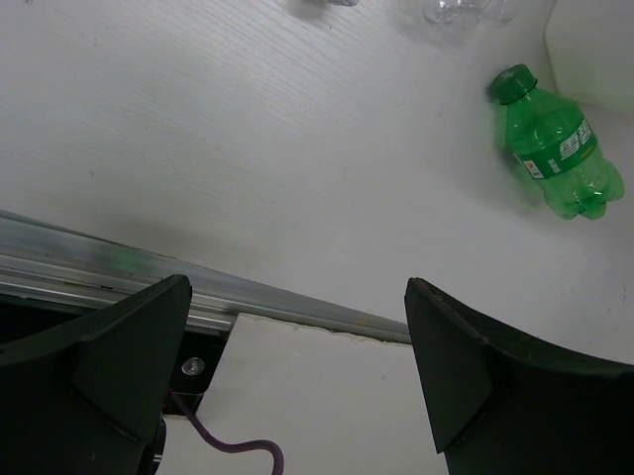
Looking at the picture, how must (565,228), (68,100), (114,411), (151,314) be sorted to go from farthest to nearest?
1. (565,228)
2. (68,100)
3. (151,314)
4. (114,411)

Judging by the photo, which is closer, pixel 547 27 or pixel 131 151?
pixel 131 151

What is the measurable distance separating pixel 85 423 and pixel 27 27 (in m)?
0.252

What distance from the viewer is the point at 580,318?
20.93 inches

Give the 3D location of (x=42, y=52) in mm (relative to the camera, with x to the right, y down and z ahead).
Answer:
(-164, -116, 236)

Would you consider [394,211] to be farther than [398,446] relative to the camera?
No

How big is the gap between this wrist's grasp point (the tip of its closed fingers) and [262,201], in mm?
181

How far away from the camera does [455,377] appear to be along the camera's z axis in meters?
0.098

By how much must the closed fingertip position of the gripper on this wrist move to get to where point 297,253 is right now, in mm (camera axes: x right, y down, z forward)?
(-5, -5, 201)

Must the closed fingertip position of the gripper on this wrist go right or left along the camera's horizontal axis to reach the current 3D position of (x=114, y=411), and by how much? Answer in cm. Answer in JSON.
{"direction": "left", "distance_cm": 4.3}

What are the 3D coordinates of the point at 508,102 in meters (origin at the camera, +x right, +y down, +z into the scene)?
(0.173, -0.120, 0.334)

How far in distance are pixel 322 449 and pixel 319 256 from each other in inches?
10.36

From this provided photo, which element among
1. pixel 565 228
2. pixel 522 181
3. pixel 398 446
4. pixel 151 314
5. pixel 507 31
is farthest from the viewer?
pixel 398 446

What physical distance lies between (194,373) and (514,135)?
36.6 centimetres

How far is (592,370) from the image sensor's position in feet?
0.197

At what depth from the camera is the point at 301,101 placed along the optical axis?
0.297 meters

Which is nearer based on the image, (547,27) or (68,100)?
(68,100)

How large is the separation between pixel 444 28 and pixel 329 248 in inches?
8.07

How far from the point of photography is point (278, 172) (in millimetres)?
314

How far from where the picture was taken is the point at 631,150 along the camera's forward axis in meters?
0.429

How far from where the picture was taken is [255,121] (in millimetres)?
292

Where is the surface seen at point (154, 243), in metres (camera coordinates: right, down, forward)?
(-0.123, 0.002, 0.306)

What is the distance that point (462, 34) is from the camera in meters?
0.313

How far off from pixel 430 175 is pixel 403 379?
0.809ft

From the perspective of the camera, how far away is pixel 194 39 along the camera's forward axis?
0.258 metres

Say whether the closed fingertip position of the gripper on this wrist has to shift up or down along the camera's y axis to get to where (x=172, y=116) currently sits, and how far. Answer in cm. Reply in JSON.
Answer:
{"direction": "up", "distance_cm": 10.5}

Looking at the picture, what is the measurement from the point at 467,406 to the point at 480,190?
33.6cm
